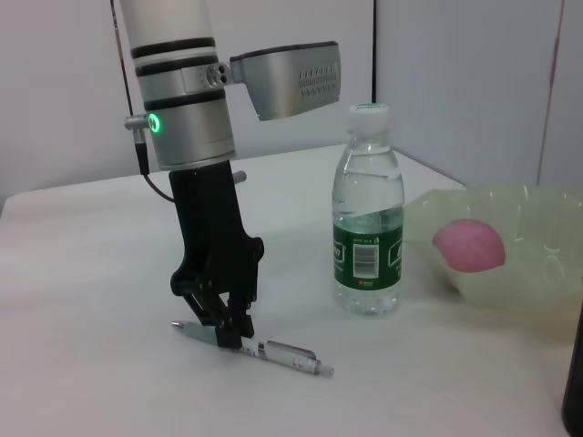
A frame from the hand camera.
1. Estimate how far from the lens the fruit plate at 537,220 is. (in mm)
about 582 mm
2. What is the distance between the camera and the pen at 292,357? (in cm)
about 43.8 cm
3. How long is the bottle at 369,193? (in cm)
about 18.3 cm
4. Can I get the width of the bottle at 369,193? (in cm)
about 5.6 cm
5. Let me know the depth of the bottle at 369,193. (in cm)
about 43.8 cm
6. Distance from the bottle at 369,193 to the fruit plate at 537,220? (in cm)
about 24.2 cm
